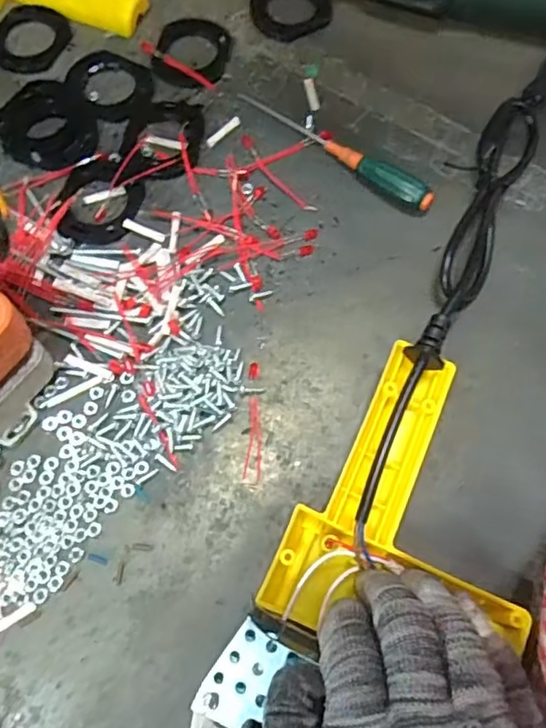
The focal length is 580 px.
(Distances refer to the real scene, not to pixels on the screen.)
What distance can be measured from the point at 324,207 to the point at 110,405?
17.6cm

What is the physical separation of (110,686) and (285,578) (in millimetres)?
95

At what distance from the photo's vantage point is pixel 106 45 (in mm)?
398

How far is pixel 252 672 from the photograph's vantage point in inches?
9.72

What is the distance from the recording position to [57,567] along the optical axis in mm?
281

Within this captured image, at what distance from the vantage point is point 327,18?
0.412m

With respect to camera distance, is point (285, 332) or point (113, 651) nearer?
point (113, 651)

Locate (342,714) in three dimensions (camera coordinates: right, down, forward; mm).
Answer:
(25, 126, 209)

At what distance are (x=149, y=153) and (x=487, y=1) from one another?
0.255 m

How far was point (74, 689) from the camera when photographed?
10.43 inches

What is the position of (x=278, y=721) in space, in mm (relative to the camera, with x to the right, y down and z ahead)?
(2, 132, 213)

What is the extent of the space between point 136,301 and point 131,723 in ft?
0.692

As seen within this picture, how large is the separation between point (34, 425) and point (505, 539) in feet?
0.819

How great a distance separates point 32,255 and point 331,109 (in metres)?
0.216

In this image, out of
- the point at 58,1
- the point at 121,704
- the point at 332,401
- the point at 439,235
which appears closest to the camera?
the point at 121,704

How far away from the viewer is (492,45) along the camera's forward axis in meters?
0.414

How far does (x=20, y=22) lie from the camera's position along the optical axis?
1.316 ft

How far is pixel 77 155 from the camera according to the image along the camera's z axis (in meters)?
0.368

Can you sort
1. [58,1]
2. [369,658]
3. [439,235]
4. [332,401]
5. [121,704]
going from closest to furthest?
[369,658] < [121,704] < [332,401] < [439,235] < [58,1]

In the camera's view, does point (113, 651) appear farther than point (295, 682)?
Yes

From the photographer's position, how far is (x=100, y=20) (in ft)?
1.314

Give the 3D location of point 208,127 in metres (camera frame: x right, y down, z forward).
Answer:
(-0.043, -0.156, 0.378)

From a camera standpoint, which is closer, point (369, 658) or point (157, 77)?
point (369, 658)
